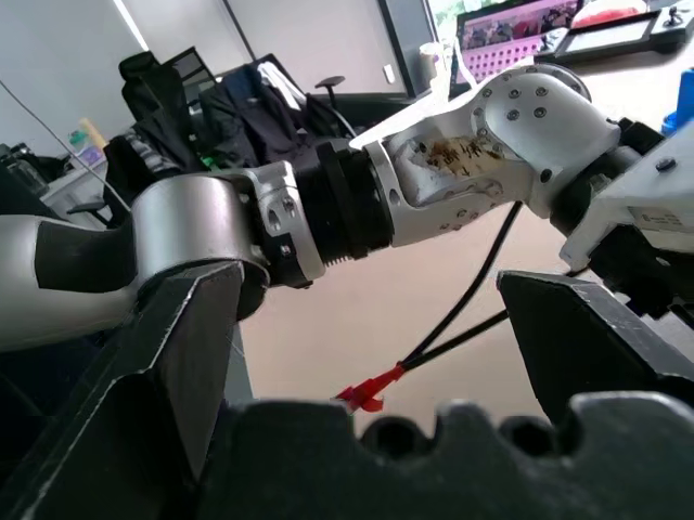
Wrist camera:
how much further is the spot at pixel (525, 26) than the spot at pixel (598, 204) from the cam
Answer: 618 mm
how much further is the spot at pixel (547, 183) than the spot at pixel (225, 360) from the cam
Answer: 116 mm
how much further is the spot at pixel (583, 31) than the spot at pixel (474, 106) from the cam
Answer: 449 mm
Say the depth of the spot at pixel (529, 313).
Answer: 91 mm
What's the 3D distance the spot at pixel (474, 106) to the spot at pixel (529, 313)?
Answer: 157 mm
